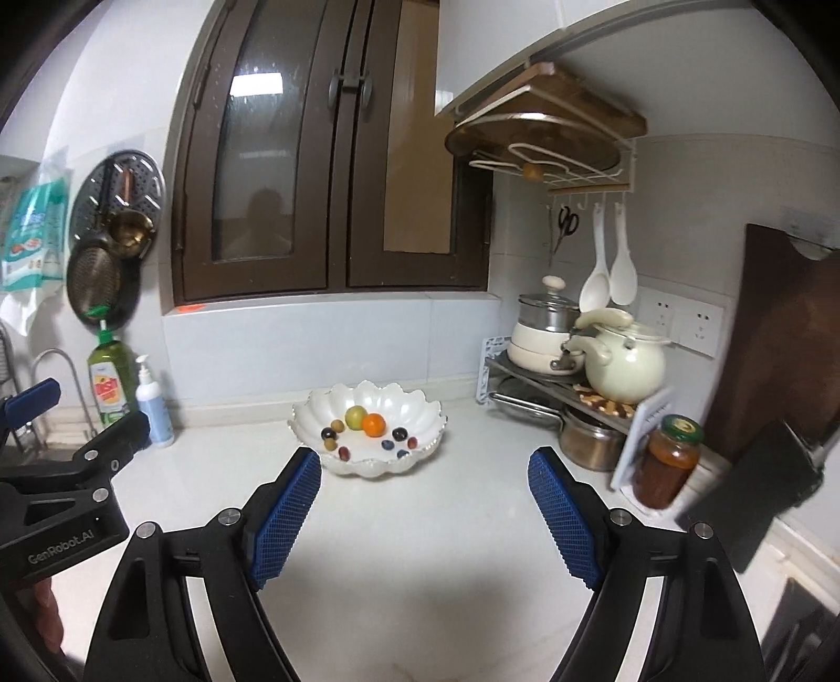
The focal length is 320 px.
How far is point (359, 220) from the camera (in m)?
0.657
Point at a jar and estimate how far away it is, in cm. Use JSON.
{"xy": [672, 455], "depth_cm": 37.2}
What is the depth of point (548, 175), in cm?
50.0
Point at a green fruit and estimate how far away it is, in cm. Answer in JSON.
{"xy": [357, 413], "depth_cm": 62.2}
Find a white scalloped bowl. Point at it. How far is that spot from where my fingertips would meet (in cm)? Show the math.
Where the fingertips would meet: pixel (427, 450), depth ≈ 12.9 cm
White scalloped bowl: pixel (421, 417), depth ≈ 63.3 cm
Forward = object depth - fingertip depth = 63.3 - 12.9 = 50.4 cm
Right of the fingertips ≈ -0.8 cm
Down from the fingertips ≈ 7.6 cm
Straight-line distance = √(forward² + right² + down²) = √(50.4² + (-0.8)² + 7.6²) = 51.0 cm
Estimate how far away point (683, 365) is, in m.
0.474
